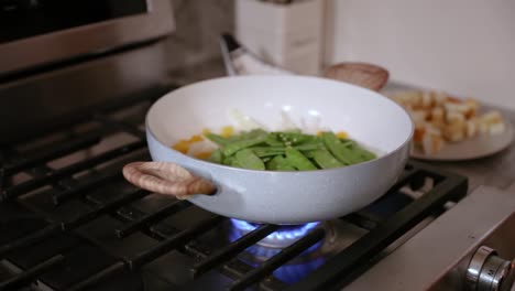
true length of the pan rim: 28 centimeters
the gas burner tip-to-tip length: 9 centimeters
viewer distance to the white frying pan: 89 centimeters
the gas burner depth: 100 centimeters
